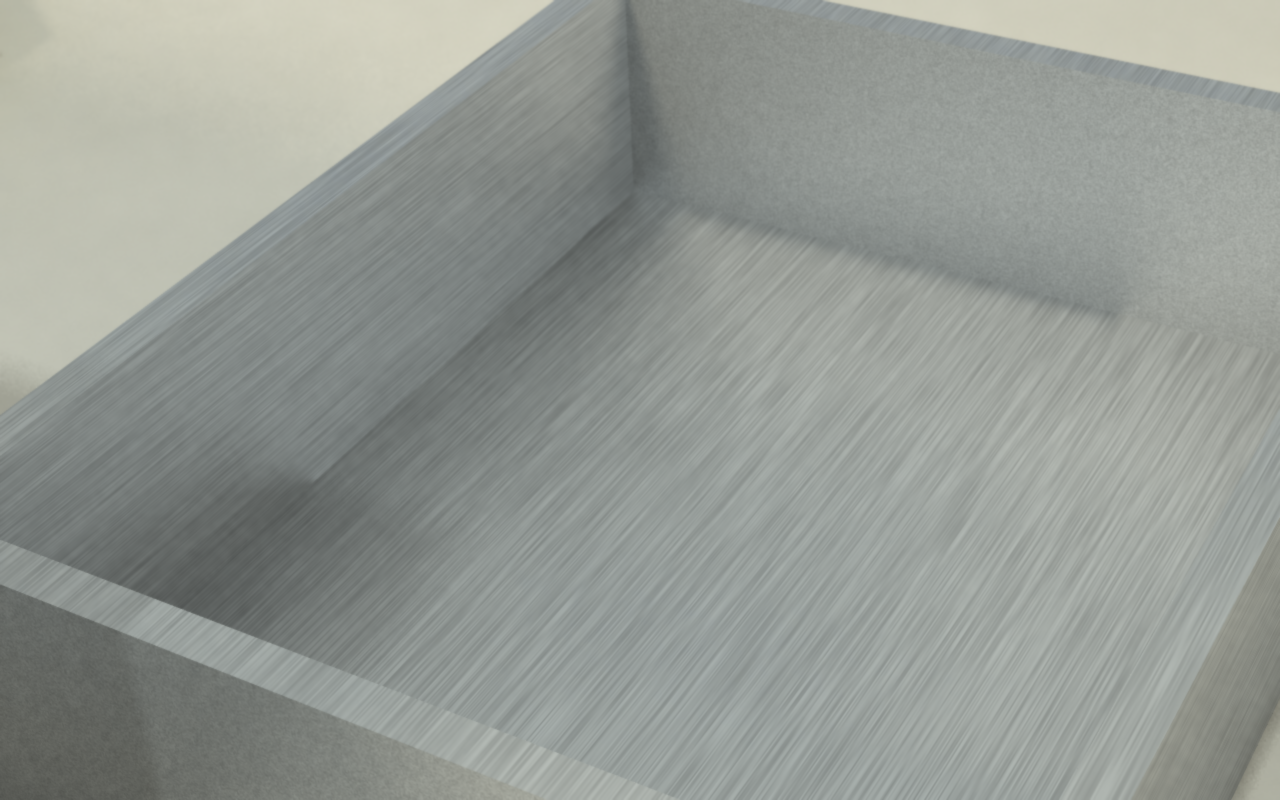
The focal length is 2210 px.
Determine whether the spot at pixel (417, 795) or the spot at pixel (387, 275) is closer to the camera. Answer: spot at pixel (417, 795)
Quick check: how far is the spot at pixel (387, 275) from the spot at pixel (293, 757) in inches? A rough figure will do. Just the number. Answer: 6
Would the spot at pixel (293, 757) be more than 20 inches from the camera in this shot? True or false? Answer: False
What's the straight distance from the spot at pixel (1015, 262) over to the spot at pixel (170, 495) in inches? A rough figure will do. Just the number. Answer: 7
